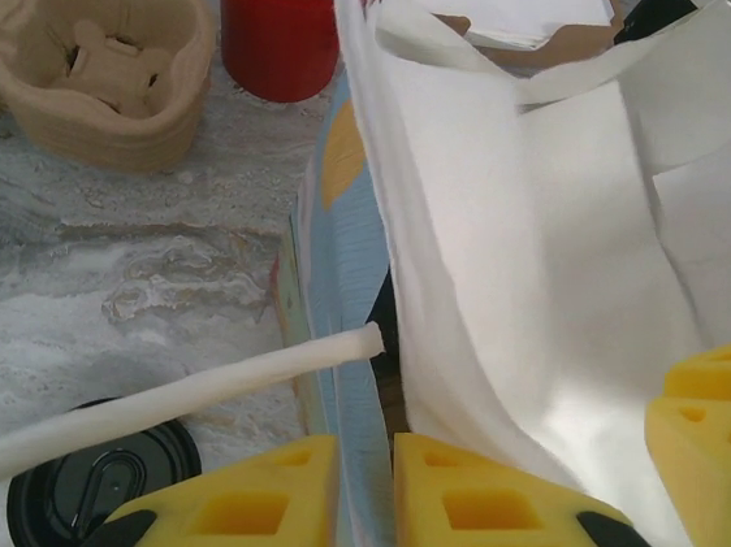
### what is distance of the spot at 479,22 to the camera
about 407 millimeters

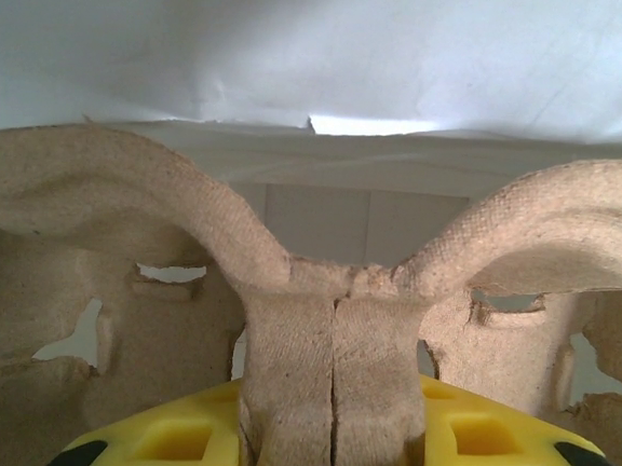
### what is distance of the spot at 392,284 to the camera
about 61 millimeters

